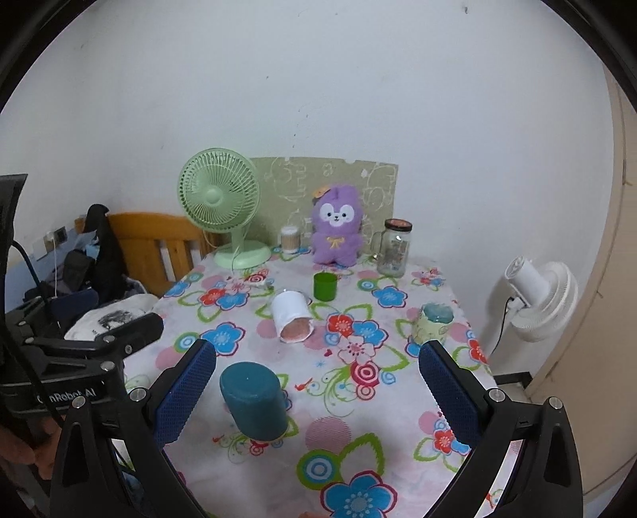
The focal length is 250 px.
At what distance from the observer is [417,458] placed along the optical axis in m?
0.22

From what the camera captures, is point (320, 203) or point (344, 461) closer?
point (344, 461)

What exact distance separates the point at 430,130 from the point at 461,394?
71.7 cm

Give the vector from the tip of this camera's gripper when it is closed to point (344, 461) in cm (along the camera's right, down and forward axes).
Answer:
(3.2, 18.9, 9.7)

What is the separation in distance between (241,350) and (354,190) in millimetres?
510

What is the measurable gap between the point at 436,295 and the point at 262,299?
41.2 cm

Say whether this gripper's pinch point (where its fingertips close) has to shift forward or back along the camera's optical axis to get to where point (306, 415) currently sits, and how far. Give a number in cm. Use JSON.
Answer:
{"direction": "forward", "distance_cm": 15.8}

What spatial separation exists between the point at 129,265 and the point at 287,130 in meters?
0.89

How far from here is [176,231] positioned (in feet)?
2.51

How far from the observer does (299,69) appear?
1.713ft

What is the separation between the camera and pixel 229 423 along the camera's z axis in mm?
265

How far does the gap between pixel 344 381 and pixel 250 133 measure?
2.254ft

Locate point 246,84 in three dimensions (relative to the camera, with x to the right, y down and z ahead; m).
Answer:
(-0.210, -0.560, 0.553)

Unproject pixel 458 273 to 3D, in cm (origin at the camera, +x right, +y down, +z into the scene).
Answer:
(48.5, 0.6, 74.2)

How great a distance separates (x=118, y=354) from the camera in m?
0.09

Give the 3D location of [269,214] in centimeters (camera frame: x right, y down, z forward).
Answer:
(-14.9, -17.8, 74.6)

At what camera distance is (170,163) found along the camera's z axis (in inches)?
27.07

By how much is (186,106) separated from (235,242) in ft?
1.68

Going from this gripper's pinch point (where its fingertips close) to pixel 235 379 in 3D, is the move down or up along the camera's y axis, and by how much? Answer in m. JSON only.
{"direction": "down", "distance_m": 0.070}

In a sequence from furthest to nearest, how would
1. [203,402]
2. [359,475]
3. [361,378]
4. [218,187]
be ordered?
[218,187] → [361,378] → [203,402] → [359,475]

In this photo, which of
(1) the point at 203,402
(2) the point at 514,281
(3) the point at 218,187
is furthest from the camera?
(2) the point at 514,281

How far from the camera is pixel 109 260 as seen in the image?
0.73 m

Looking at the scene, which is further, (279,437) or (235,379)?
(279,437)

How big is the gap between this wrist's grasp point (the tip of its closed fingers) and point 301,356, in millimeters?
277

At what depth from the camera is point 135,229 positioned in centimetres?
77.9

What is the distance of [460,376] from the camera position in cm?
7.7
